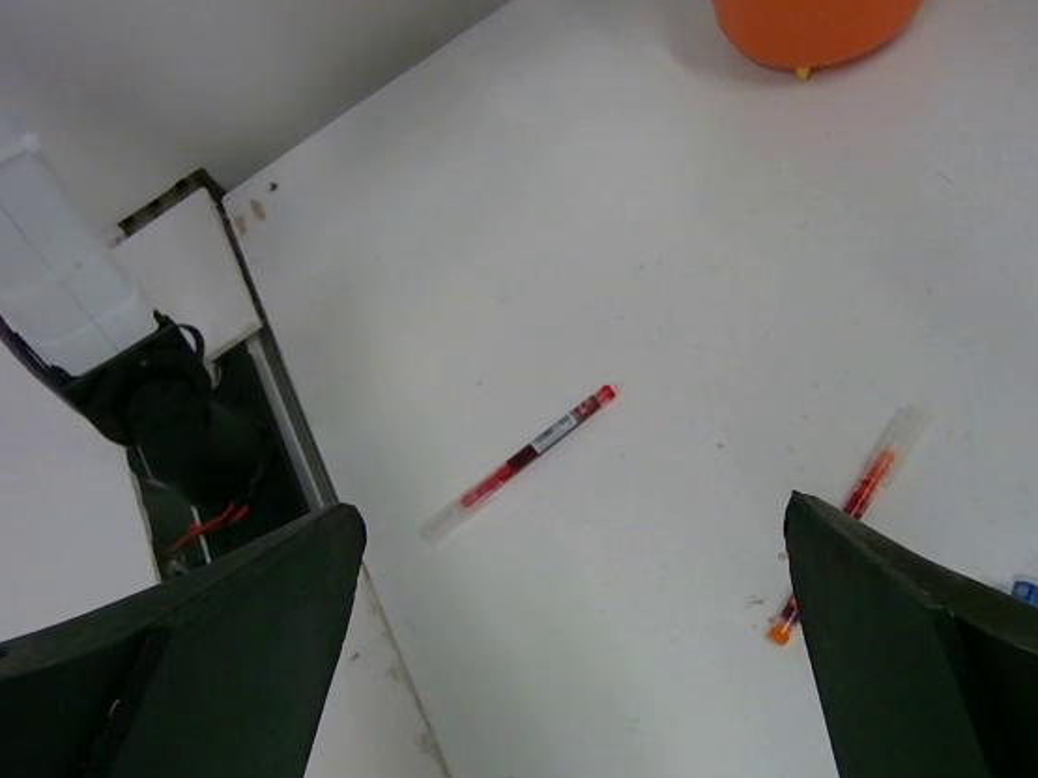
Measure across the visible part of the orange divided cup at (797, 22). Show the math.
Physical span ≈ 12.0 cm
Edges: (719, 22), (908, 22)
Apparent span = 908 − 719 = 189 px
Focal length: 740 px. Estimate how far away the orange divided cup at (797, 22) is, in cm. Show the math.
Distance from the camera = focal length × physical span / apparent span = 740 × 12.0 / 189 = 47.0 cm
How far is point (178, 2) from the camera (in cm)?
56.2
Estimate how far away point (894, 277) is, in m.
0.424
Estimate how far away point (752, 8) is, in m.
0.463
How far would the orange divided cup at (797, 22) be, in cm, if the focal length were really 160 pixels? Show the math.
Distance from the camera = focal length × physical span / apparent span = 160 × 12.0 / 189 = 10.2 cm
